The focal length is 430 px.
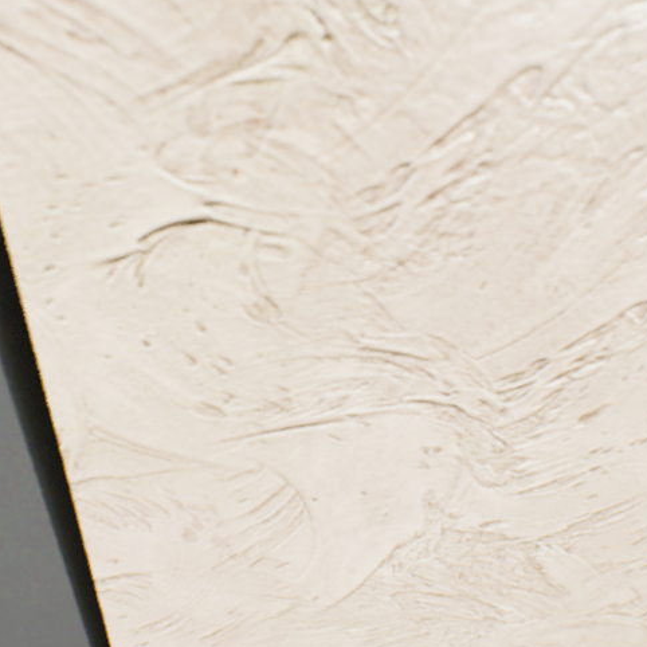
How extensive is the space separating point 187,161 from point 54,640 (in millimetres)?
621

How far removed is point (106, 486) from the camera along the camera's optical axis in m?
0.46

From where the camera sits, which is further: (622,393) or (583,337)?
(622,393)

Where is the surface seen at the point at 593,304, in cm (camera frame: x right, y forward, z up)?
(23, 34, 2)

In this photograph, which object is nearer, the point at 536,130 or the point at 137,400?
the point at 536,130

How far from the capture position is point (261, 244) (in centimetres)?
30

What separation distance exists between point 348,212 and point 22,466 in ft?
1.12

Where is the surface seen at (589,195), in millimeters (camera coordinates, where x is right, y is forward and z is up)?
(190, 282, 91)

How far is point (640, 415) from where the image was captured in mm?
421

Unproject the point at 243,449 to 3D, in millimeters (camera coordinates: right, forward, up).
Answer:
(-74, 434, -118)

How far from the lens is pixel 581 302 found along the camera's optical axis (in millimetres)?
337

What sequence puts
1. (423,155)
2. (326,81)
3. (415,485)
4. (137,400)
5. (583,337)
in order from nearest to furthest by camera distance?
(326,81) < (423,155) < (583,337) < (137,400) < (415,485)

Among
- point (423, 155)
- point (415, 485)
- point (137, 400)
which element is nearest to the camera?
point (423, 155)

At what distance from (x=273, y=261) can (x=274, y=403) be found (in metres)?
0.14

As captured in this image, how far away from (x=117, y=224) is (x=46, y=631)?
0.54 m

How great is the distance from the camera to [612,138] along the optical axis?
258mm

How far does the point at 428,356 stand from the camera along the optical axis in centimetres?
37

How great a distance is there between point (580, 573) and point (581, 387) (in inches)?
15.4

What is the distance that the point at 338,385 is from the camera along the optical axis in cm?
39

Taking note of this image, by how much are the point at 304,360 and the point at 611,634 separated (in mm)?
823

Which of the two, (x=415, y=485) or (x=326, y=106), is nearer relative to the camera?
(x=326, y=106)

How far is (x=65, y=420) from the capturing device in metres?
0.40

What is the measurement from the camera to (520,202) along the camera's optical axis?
28 cm
